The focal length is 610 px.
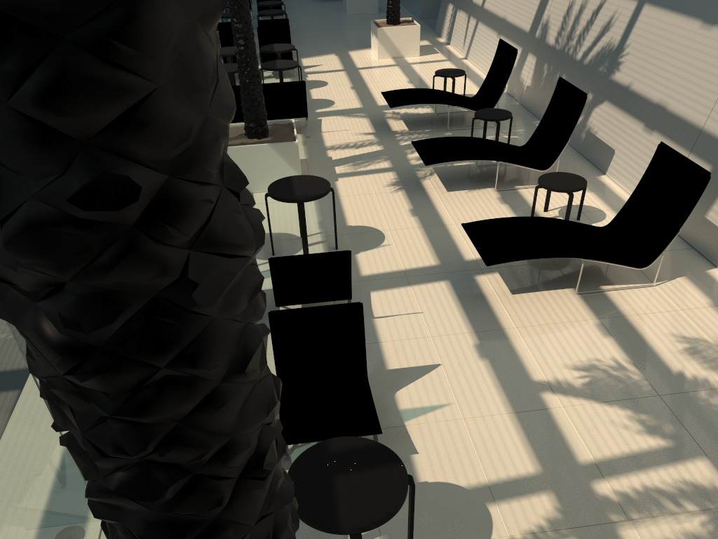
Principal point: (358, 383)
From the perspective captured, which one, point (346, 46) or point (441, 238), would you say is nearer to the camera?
point (441, 238)

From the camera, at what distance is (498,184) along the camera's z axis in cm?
840

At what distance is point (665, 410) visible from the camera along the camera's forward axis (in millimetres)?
4834

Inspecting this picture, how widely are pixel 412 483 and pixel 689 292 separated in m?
4.33

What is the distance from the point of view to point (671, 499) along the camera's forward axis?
4.16 meters

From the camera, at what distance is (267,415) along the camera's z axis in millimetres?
665

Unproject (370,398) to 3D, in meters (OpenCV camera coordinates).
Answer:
(0.09, 0.12, 4.62)

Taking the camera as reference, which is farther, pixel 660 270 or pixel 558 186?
pixel 558 186

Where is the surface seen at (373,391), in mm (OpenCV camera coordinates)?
(121, 72, 5127)

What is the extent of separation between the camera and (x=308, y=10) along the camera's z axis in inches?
778

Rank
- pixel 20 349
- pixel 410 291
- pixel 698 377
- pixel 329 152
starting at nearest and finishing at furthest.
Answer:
pixel 20 349
pixel 698 377
pixel 410 291
pixel 329 152

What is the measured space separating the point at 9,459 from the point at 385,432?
2.60 metres

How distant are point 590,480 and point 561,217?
4.31m

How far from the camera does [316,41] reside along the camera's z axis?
16042 mm

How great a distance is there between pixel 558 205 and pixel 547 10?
4936 millimetres

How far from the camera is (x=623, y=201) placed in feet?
25.7

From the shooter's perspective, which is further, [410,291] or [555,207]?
[555,207]

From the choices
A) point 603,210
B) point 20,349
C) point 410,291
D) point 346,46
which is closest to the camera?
point 20,349

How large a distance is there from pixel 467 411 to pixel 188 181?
4557 mm

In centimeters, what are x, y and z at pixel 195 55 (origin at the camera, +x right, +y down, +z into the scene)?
(-12, -23, 43)

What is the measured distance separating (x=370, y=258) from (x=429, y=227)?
41.3 inches

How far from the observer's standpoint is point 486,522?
4.06 m

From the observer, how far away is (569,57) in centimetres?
965
